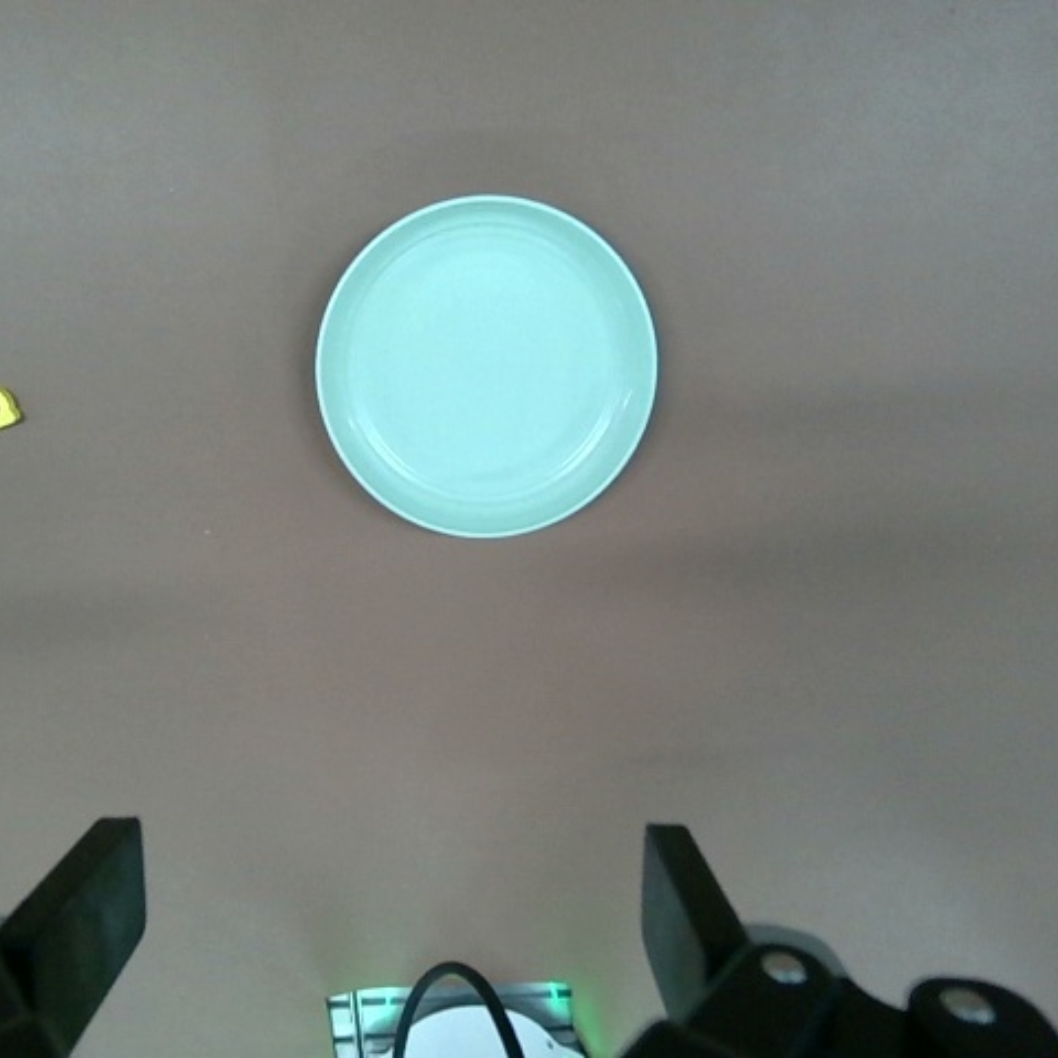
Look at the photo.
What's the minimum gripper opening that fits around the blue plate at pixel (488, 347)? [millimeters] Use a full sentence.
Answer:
The blue plate at pixel (488, 347) is roughly 198 millimeters across.
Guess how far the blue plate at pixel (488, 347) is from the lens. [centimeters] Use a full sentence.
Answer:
The camera sees the blue plate at pixel (488, 347) at a depth of 51.0 centimeters.
